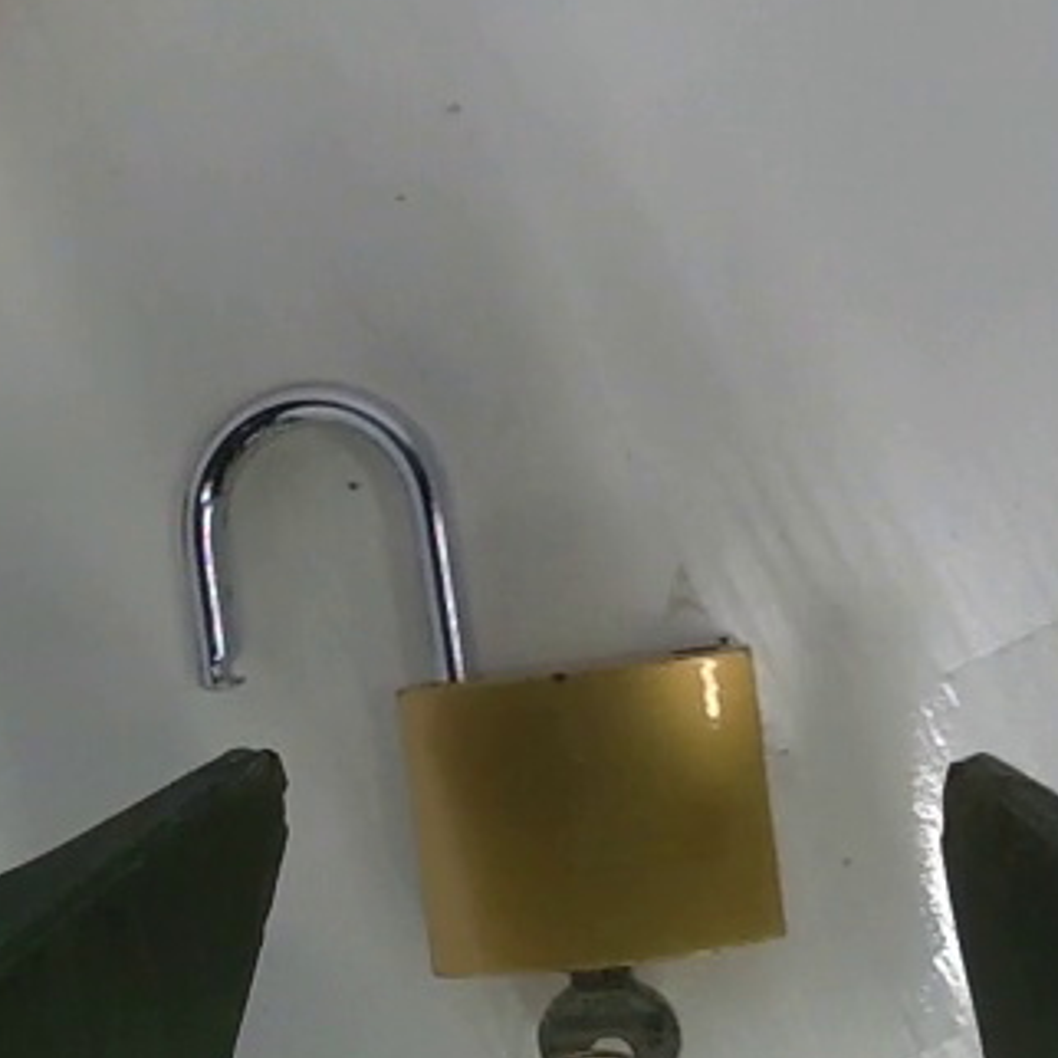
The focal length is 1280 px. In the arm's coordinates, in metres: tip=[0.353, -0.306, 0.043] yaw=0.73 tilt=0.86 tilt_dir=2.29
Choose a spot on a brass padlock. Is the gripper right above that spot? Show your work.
Brass padlock: pixel (589, 803)
Where the gripper would land: (606, 765)
Gap right in the image ~ -0.002 m
Gap up in the image ~ -0.005 m
Image right, in the arm's axes = (cos(yaw), sin(yaw)) = (cos(0.73), sin(0.73)) = (0.745, 0.667)
Image up, in the arm's axes = (-sin(yaw), cos(yaw)) = (-0.667, 0.745)
Move = gap right * image right + gap up * image up = -0.002 * (0.745, 0.667) + (-0.005) * (-0.667, 0.745) = (0.002, -0.005) m
Goal = tip + move = (0.353, -0.306) + (0.002, -0.005) = (0.355, -0.311) m
Length of the move = sqrt(0.002**2 + (-0.005)**2) = 0.005 m
Lined up (within 0.02 m)? 0.005 < 0.02, so yes
